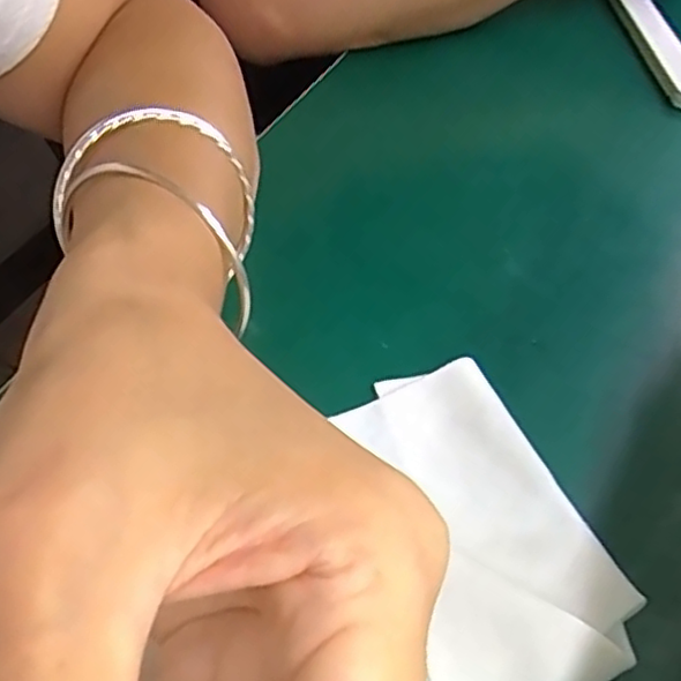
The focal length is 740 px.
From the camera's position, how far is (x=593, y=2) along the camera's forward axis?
0.47 meters

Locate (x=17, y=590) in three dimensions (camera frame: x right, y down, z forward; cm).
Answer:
(-4.0, 3.1, 9.1)

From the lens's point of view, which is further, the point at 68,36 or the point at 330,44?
the point at 330,44

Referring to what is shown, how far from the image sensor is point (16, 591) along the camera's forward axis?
91mm

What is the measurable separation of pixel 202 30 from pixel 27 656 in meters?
0.25

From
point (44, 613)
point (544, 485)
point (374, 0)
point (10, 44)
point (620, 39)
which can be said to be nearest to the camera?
point (44, 613)

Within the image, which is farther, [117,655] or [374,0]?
[374,0]

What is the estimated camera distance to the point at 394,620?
0.10 meters

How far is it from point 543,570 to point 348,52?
30.1cm

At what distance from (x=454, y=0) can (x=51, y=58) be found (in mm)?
212

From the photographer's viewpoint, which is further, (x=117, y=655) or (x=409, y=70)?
(x=409, y=70)

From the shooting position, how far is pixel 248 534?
0.351ft

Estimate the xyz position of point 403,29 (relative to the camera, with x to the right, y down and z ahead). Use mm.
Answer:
(33, -164, 397)

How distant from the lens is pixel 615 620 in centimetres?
16.9

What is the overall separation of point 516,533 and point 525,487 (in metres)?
0.02

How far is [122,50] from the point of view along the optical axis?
280mm

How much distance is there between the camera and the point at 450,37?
0.41 meters

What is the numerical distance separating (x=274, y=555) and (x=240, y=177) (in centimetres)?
15.6

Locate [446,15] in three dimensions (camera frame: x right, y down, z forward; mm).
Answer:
(56, -171, 397)

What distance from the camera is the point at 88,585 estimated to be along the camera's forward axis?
0.09 metres

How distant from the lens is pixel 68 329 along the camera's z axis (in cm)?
12.9

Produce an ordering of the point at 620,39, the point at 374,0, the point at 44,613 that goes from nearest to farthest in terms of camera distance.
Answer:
1. the point at 44,613
2. the point at 374,0
3. the point at 620,39

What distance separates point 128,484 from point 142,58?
0.22 m
